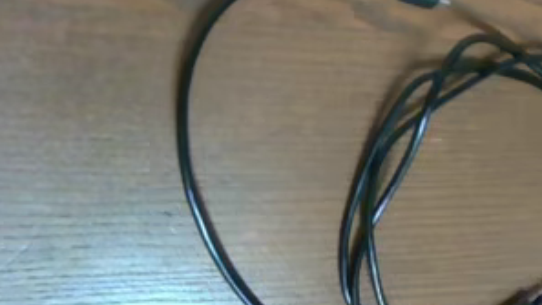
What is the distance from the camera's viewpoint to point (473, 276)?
310 millimetres

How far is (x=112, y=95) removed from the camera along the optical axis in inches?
10.09

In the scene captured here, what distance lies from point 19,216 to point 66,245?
21 mm

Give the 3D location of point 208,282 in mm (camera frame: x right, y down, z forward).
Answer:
(-26, 57, 275)

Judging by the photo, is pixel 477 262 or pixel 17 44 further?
pixel 477 262

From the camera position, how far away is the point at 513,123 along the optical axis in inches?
12.02

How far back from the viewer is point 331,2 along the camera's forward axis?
0.273m

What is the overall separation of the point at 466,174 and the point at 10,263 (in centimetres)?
21.0

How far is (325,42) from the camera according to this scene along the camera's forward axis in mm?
275

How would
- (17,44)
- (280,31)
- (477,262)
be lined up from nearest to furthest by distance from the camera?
1. (17,44)
2. (280,31)
3. (477,262)

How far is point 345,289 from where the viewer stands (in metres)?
0.292

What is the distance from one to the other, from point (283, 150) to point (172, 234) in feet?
0.197

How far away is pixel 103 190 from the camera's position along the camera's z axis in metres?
0.260

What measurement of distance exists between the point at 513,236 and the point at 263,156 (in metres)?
0.150

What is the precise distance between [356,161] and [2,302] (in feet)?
0.514

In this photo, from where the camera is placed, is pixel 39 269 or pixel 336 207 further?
pixel 336 207

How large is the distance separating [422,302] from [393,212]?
5.2 centimetres

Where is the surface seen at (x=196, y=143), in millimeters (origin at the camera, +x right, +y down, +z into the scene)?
(-30, -4, 267)

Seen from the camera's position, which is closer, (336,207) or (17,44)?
(17,44)

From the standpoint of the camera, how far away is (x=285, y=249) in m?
0.282

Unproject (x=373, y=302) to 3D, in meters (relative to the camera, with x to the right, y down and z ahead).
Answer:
(0.052, 0.076, 0.297)

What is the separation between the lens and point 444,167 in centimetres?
29.8

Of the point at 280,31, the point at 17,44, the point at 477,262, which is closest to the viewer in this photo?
the point at 17,44
